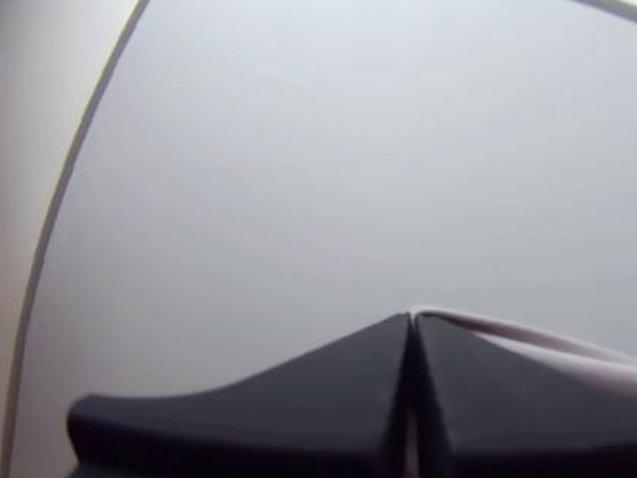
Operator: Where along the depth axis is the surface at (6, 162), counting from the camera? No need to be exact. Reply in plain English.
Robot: Seen from the camera, the surface at (6, 162) lies at a depth of 35 in.
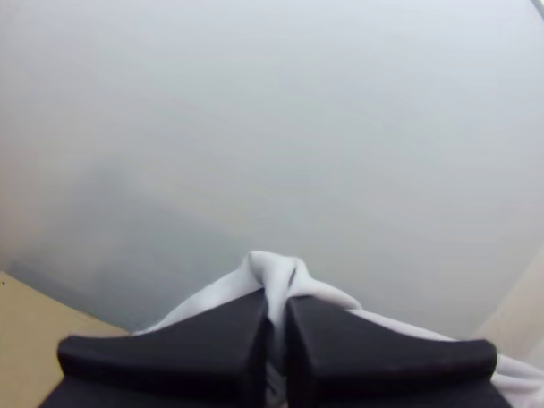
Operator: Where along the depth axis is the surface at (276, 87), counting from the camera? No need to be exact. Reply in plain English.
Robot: Seen from the camera, the surface at (276, 87) lies at a depth of 21 in.
